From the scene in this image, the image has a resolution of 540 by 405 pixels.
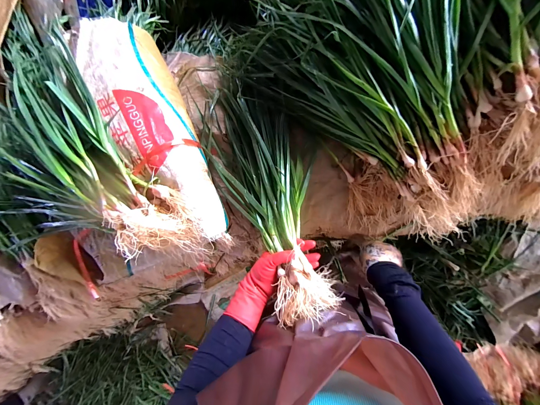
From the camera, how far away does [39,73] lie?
1.744ft

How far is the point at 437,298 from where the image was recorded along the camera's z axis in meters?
1.100

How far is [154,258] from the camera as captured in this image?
1.808 feet

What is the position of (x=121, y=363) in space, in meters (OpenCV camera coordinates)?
(-0.943, 1.022, 1.455)

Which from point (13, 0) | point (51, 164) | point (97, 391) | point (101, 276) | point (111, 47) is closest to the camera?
point (51, 164)

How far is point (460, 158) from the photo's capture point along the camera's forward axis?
39.1 centimetres

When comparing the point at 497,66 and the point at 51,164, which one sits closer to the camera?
the point at 497,66

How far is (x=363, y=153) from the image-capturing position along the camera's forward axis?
0.475 meters

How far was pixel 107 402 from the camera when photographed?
1415mm

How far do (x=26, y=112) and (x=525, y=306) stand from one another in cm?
186.4

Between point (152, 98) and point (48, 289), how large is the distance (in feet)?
2.081

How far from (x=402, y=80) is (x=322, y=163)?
215 mm

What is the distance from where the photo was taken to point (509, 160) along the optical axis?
388mm

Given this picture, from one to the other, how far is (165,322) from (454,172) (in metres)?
1.602

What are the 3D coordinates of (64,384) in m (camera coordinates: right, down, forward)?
(-1.266, 1.119, 1.414)

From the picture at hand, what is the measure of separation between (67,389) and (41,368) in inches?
8.28

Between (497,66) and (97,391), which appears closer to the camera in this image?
(497,66)

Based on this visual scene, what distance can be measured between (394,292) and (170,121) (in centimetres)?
57.6

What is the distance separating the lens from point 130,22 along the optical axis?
0.588 m

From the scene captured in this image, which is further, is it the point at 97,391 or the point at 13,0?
the point at 97,391

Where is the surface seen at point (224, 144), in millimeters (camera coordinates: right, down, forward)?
(-120, -153, 603)

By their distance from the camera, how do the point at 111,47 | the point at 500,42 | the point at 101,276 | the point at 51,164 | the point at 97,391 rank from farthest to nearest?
the point at 97,391 > the point at 101,276 > the point at 111,47 > the point at 51,164 > the point at 500,42

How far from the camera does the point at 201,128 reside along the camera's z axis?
1.959 ft
